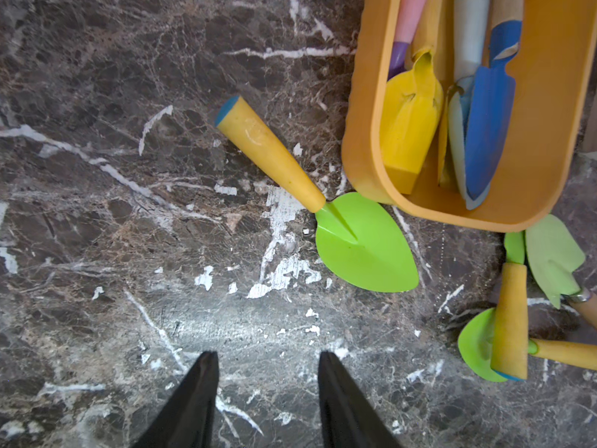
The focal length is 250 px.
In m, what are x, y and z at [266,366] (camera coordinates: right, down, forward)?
(-0.029, 0.117, 0.220)

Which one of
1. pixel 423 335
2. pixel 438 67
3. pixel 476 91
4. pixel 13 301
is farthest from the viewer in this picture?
pixel 423 335

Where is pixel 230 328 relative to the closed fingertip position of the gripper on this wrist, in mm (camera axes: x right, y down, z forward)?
(-47, 32, 112)

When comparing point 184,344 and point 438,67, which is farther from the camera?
point 438,67

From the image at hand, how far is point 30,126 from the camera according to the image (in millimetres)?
149

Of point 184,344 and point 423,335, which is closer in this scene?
point 184,344

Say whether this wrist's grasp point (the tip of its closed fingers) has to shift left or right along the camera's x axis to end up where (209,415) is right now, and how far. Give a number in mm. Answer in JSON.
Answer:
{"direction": "left", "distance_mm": 17}

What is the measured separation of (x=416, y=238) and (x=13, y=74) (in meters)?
0.340

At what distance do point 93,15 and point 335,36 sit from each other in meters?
0.181

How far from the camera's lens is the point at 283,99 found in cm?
20.4

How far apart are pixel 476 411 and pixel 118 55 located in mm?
466

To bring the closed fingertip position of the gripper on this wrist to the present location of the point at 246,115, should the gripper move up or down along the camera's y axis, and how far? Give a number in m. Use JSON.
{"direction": "up", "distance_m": 0.116}

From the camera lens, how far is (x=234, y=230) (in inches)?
7.89

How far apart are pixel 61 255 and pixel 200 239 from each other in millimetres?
98

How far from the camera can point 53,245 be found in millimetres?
160

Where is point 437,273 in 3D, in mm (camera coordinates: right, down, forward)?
(137, 46, 271)

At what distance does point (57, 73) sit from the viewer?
0.152 metres

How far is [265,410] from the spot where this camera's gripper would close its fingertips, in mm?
167

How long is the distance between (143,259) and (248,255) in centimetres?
8.1

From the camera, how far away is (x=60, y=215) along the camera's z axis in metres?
0.159

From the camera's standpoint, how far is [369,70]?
172 mm

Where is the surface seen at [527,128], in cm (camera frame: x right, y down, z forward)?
(18.0, -7.1, 22.3)

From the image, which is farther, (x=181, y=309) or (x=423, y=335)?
(x=423, y=335)

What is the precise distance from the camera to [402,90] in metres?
0.202

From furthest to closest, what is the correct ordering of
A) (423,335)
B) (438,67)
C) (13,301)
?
1. (423,335)
2. (438,67)
3. (13,301)

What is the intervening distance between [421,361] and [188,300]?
0.238 metres

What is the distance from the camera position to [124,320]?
0.587 ft
